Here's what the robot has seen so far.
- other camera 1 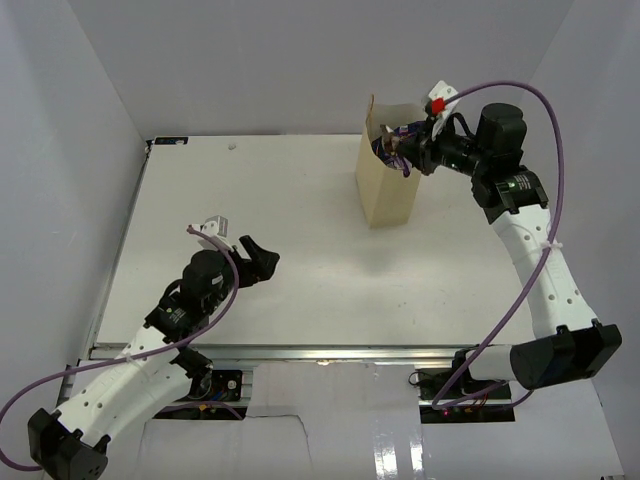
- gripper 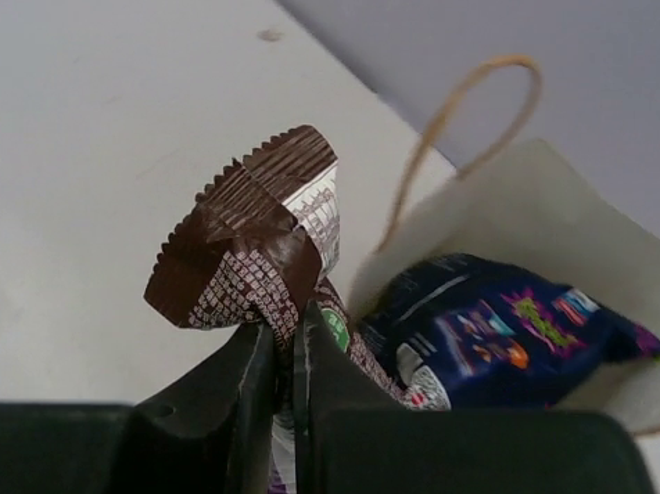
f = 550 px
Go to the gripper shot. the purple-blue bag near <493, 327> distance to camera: 13 inches
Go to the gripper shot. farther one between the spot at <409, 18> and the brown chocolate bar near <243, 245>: the spot at <409, 18>
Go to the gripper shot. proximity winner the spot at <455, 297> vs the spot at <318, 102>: the spot at <455, 297>
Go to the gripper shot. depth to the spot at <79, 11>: 28 inches
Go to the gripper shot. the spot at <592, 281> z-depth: 15 inches
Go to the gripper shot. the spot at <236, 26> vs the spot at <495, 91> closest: the spot at <495, 91>
